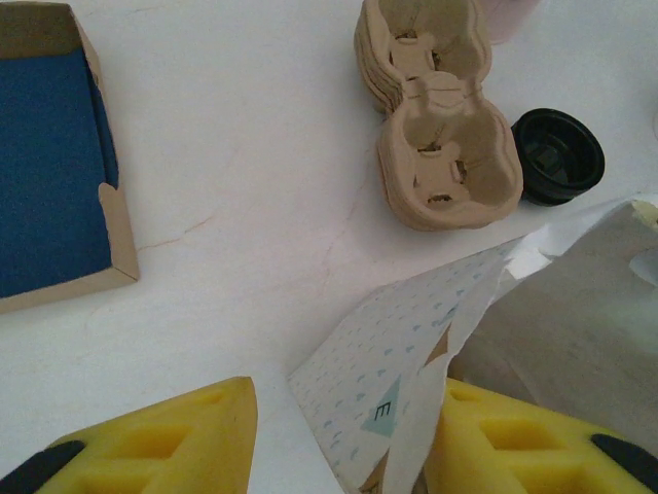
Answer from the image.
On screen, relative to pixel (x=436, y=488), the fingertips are higher.
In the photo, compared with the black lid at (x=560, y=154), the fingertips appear lower.
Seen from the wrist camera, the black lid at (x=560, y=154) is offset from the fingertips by 0.22 m to the right.
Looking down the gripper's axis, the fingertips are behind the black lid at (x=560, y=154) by 0.32 m.
